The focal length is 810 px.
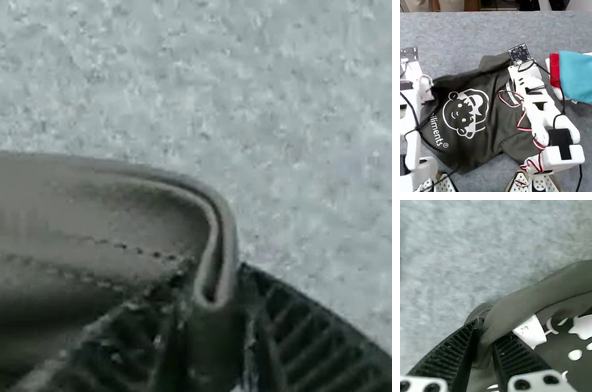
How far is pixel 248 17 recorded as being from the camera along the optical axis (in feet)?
0.913

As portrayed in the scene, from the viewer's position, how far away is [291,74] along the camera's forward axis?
26.8 centimetres

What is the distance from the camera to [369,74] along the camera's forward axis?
27.8 centimetres

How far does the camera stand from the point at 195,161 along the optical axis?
0.237 m

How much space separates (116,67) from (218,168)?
46 mm

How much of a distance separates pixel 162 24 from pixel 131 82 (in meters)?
0.030

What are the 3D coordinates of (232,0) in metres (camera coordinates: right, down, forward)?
(0.013, -0.068, 0.281)

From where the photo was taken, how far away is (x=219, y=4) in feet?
0.912

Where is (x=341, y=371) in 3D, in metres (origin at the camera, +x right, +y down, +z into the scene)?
(0.020, 0.024, 0.111)

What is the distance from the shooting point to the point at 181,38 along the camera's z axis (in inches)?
10.40

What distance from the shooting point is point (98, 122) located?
236mm

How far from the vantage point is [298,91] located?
0.865 feet

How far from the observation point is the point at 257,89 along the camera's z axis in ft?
0.851

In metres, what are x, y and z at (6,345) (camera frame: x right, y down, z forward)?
(-0.038, 0.030, 0.171)
